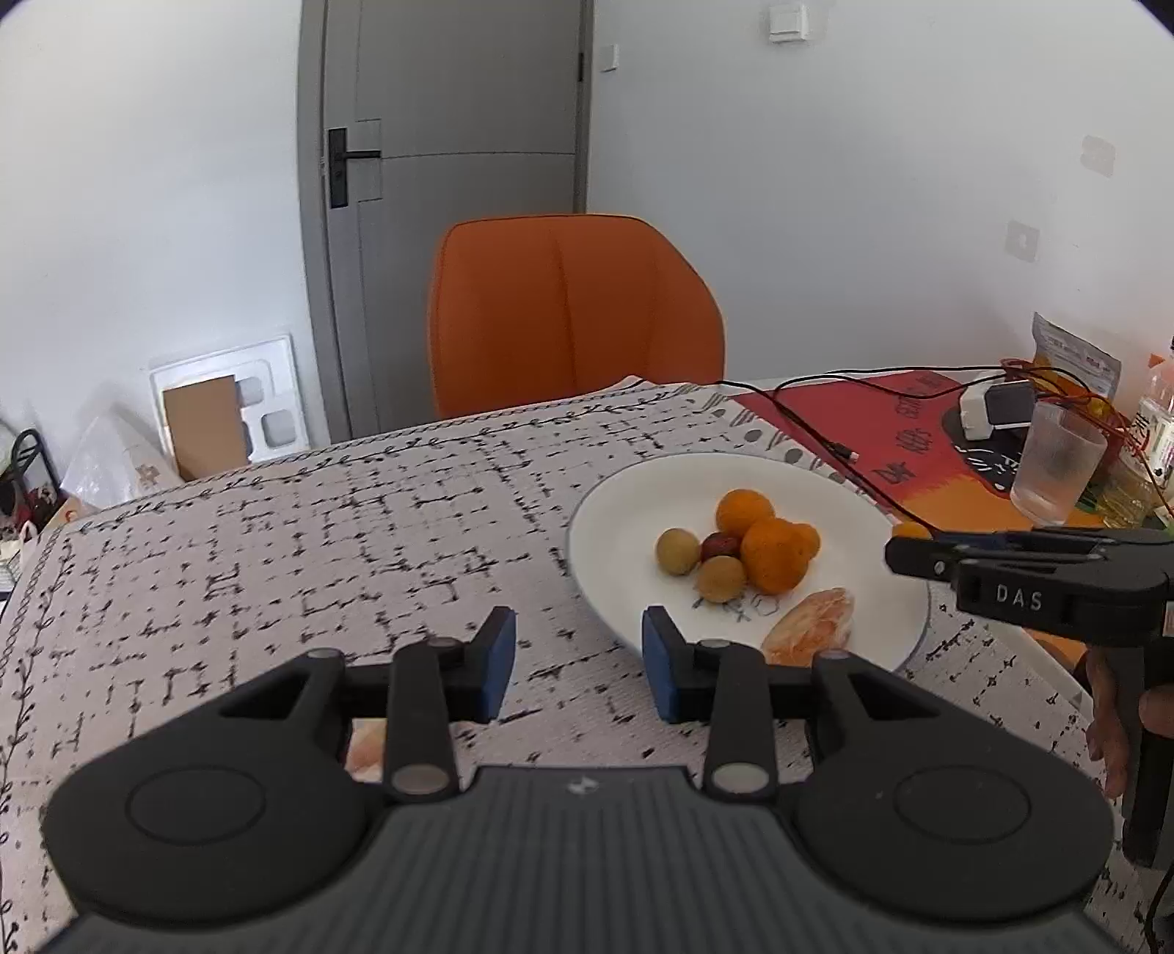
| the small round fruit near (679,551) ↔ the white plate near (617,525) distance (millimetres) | 40 |
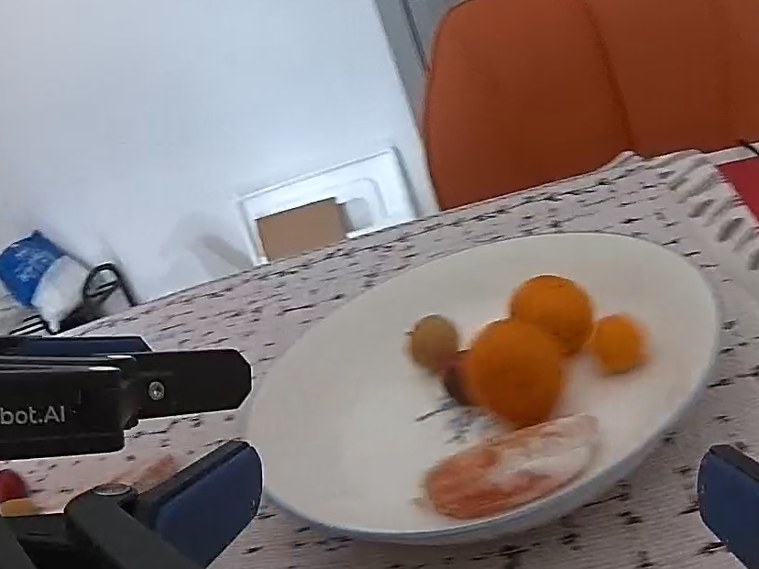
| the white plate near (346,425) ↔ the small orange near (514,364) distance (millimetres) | 90 |
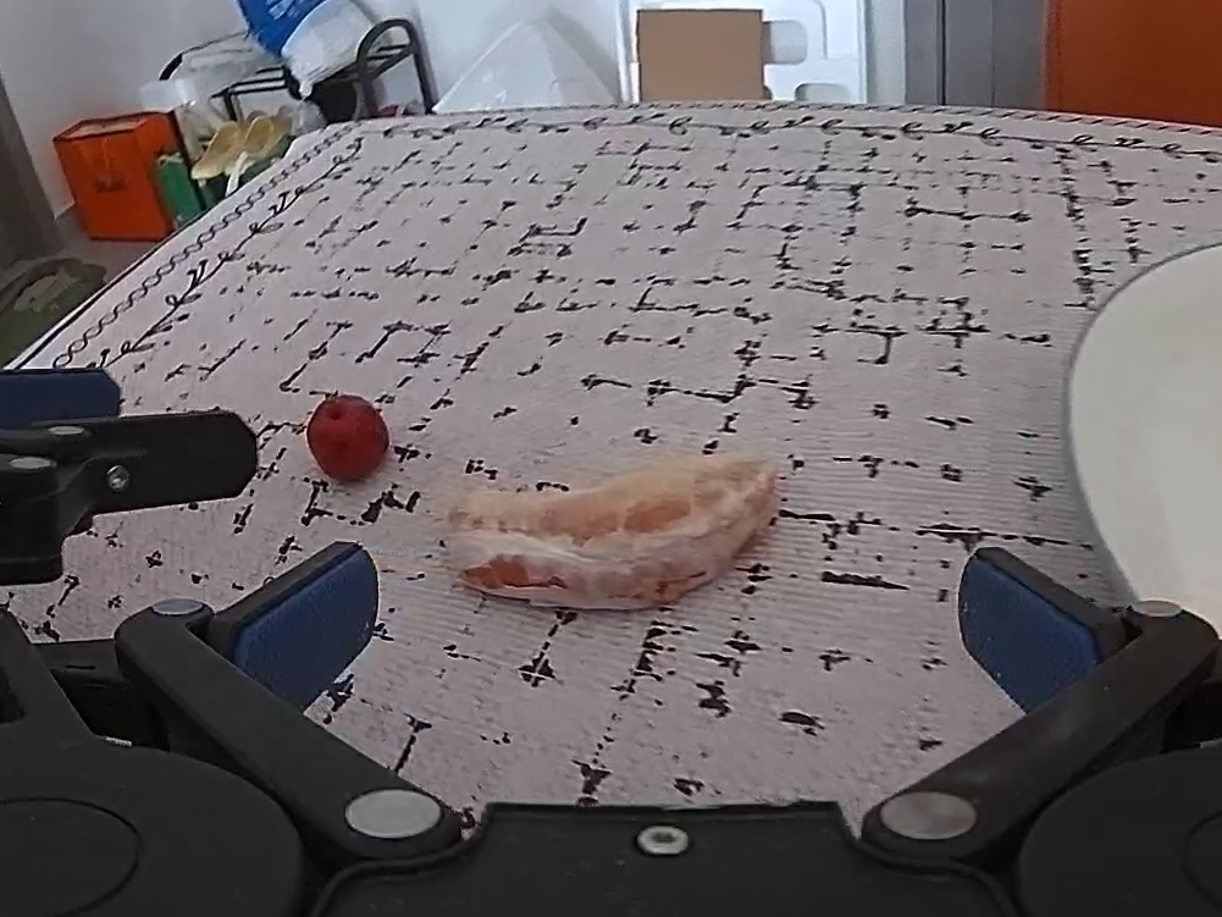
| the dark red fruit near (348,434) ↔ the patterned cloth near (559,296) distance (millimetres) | 106 |
